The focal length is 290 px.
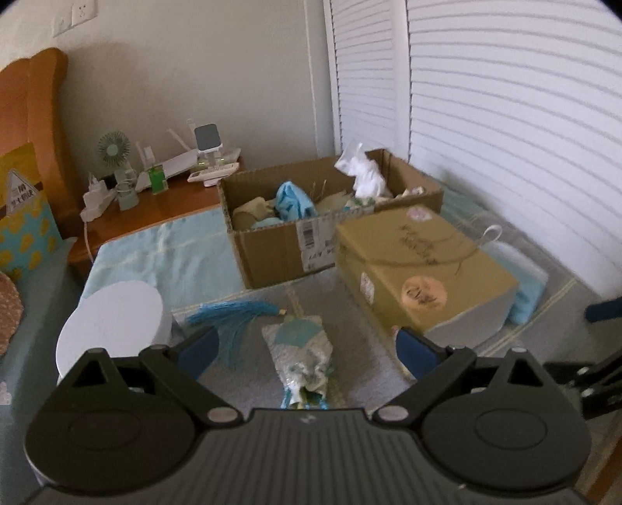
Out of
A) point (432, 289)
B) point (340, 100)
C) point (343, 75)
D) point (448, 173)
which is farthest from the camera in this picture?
point (340, 100)

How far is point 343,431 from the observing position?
0.180 feet

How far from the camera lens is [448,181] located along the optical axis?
1.483 ft

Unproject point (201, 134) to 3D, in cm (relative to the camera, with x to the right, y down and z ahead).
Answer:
(-27.3, -32.6, 65.5)

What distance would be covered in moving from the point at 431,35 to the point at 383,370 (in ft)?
1.637

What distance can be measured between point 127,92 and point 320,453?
99.9cm

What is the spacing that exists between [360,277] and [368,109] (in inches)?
24.86

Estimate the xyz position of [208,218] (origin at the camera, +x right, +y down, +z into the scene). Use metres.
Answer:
(-0.145, -0.063, 0.405)

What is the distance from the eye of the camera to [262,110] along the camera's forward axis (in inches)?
33.42

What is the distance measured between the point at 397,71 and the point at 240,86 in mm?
536

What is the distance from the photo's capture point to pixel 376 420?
0.195 feet

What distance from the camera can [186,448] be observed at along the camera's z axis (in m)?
0.046

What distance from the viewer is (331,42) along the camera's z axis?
0.715 meters

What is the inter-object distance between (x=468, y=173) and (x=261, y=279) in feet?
1.182

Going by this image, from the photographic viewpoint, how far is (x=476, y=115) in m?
0.338

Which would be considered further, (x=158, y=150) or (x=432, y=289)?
(x=158, y=150)

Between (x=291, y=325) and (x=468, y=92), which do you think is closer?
(x=291, y=325)

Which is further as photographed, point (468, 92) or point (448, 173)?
point (448, 173)

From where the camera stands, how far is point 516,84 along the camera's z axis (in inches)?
9.62

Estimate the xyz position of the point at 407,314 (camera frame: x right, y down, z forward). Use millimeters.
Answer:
(59, 31, 164)

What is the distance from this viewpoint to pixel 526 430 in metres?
0.044

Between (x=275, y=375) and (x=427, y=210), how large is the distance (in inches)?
7.73

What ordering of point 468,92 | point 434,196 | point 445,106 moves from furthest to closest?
point 445,106 → point 468,92 → point 434,196
